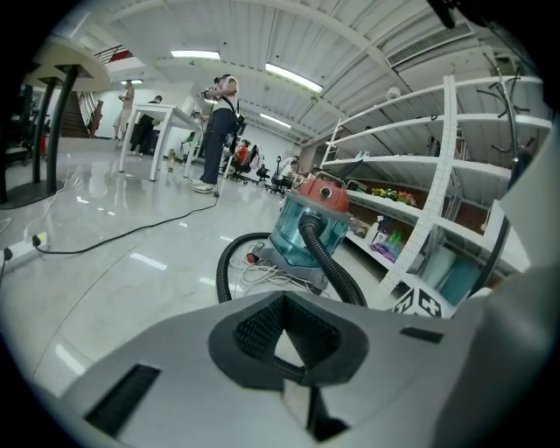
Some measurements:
1. Which is closest to the camera between the surface at (298, 108) and the surface at (292, 265)? Return JSON.
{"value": "surface at (292, 265)"}
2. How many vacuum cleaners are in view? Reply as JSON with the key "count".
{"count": 1}
3. How far is the surface at (290, 165) from where the picture was taken, in m? Roughly is fine. Return JSON.
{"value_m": 3.9}
4. How far is the surface at (321, 225) from me, looking through this camera, in m? Roughly is fine. Return JSON.
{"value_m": 0.4}
5. What's the distance from my viewpoint to the vacuum cleaner near (306, 228), in m? Roughly is fine. Return JSON.
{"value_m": 0.4}
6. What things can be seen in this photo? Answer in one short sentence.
There is a red and teal vacuum cleaner with a black hose, white shelves, tables, cables on a shiny floor, and people in the background.
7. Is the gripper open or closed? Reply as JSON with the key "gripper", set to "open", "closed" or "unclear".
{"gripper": "unclear"}
